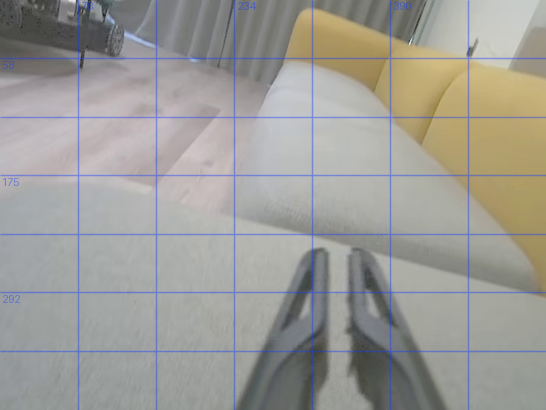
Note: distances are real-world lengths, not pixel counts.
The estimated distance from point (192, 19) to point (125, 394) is 3.7 metres.
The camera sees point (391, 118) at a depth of 1.6 metres.
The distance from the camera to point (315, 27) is 2.7 metres.
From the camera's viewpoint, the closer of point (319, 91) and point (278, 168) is point (278, 168).
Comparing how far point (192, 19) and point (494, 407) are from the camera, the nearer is point (494, 407).
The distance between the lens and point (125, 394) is 0.3 metres.
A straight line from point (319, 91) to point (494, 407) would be 1.4 metres long.
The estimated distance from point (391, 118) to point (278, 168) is 1.0 metres.
